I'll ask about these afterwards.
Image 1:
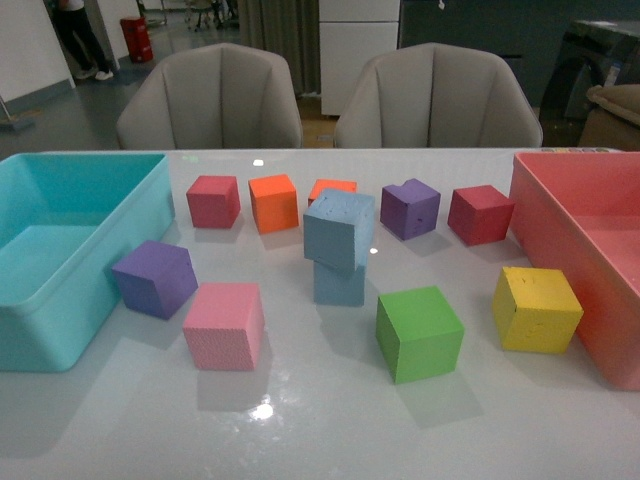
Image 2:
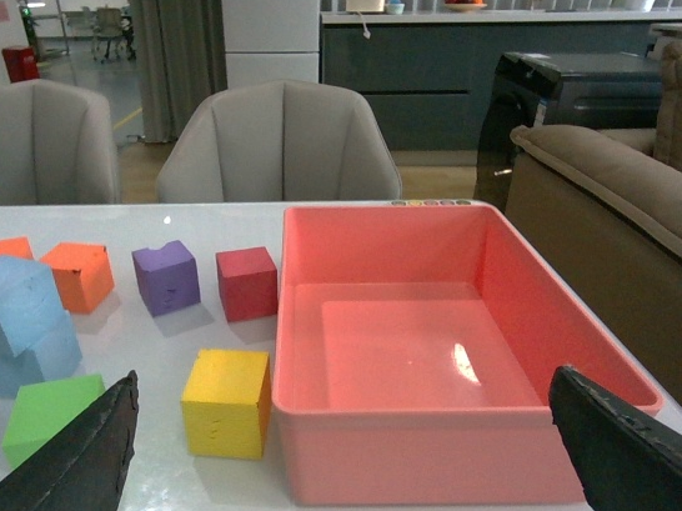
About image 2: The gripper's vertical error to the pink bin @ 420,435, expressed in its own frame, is 17.9 centimeters down.
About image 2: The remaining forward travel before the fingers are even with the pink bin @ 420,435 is 14.6 centimeters.
